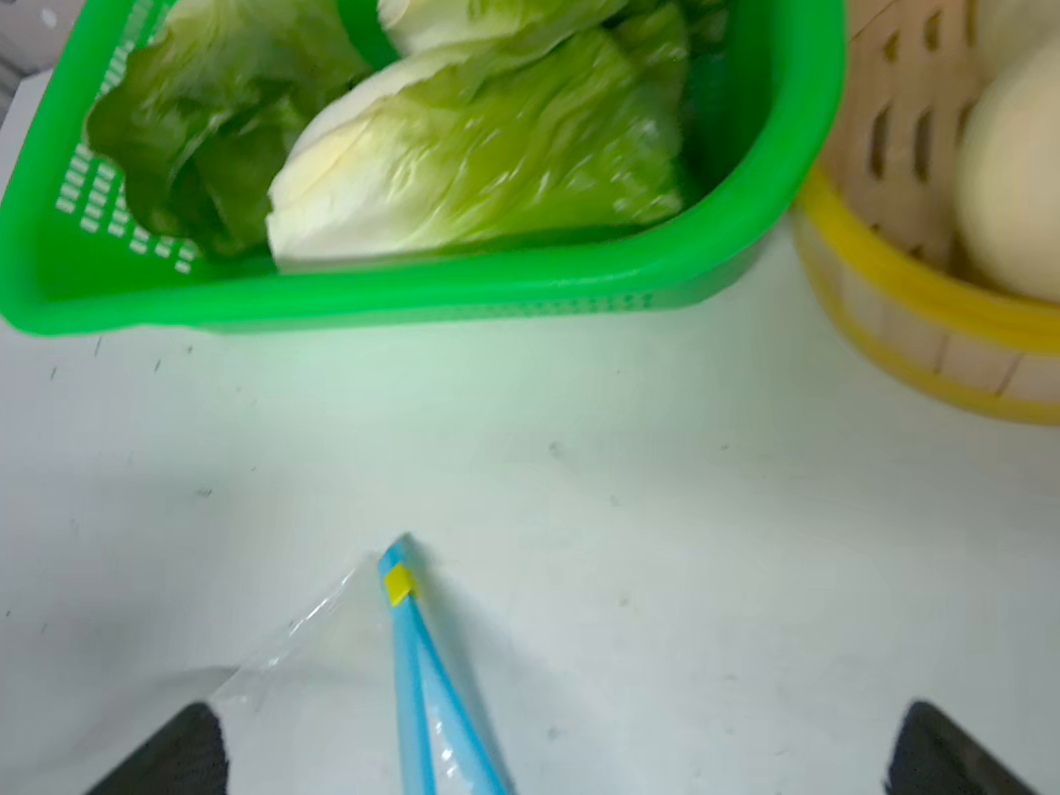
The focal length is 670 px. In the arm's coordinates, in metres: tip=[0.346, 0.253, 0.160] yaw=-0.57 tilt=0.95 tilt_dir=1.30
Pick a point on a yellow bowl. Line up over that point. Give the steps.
Yellow bowl: at (885, 194)
Spot straight below the gripper: (730, 708)
Offset right in the picture ≈ 0.072 m
Offset up in the picture ≈ 0.148 m
Picture right, in the arm's axes = (cos(yaw), sin(yaw)) = (cos(-0.57), sin(-0.57)) = (0.842, -0.540)
Picture up, in the arm's axes = (-sin(yaw), cos(yaw)) = (0.540, 0.842)
Move = offset right × picture right + offset up × picture up = 0.072 × (0.842, -0.540) + 0.148 × (0.540, 0.842) = (0.141, 0.086) m
Goal = tip + move = (0.346, 0.253) + (0.141, 0.086) = (0.487, 0.339) m
Length of the move = √(0.141² + 0.086²) = 0.165 m
Lined up before the move (within 0.02 m)? 0.165 ≥ 0.02, so no
